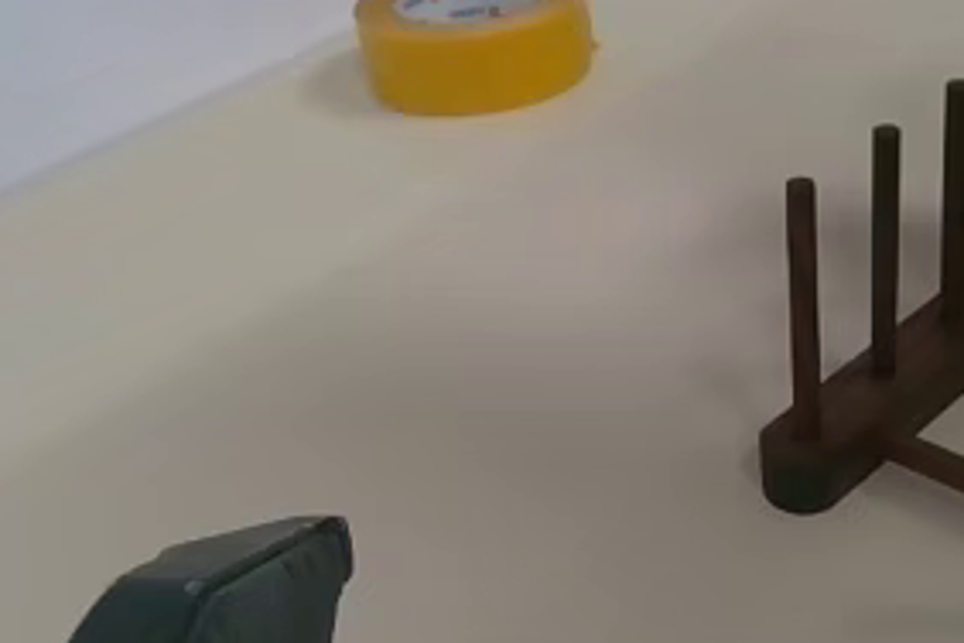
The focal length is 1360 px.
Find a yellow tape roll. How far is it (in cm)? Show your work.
Location: (473, 32)
Edge pixels: (361, 48), (589, 25)
Size in pixels = √((589 − 361)² + (48 − 25)²) = 229 px
Actual size ≈ 10.2 cm
Depth = focal length × actual size ÷ size in pixels = 1360 × 10.2 ÷ 229 = 60.6 cm
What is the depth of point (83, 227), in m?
0.539
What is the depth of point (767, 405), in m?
0.403
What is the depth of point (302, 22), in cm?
67.3
